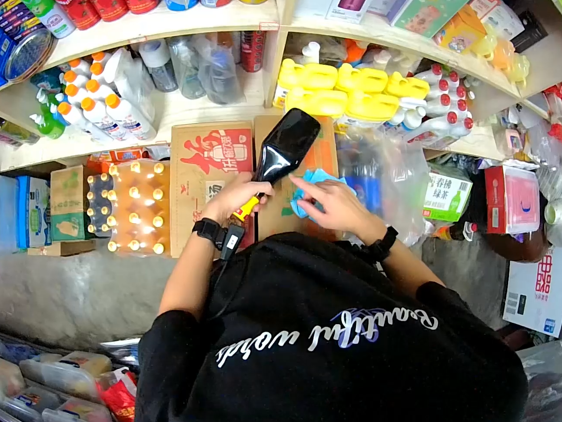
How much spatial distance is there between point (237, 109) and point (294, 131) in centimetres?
30.6

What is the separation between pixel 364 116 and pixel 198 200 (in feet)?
1.535

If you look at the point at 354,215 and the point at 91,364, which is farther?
the point at 91,364

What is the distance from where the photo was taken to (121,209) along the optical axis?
0.674m

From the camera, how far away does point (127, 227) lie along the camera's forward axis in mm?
680

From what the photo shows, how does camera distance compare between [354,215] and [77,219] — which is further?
[77,219]

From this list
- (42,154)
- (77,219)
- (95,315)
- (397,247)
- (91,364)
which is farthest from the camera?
(95,315)

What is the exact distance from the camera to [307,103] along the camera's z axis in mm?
586

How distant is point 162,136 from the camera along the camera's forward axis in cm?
71.4

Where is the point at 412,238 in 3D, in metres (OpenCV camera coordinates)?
(0.326, 0.063, 0.598)

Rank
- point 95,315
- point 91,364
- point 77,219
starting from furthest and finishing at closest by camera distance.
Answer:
point 95,315
point 91,364
point 77,219

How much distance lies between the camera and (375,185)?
75.0 cm

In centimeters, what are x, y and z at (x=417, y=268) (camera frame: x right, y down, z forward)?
(24.4, 9.5, 41.8)

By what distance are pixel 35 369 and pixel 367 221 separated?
156.6cm

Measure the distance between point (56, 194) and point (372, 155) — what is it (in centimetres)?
112.9

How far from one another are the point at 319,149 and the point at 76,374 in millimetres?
1368

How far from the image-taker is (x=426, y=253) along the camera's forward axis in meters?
1.320

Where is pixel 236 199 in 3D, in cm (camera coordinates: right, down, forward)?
(-8.3, -2.2, 49.3)

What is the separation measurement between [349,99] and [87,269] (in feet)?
4.867

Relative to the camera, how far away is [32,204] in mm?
747

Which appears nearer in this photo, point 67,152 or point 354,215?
point 354,215

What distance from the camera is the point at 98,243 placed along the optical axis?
3.962ft

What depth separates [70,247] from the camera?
0.947 metres
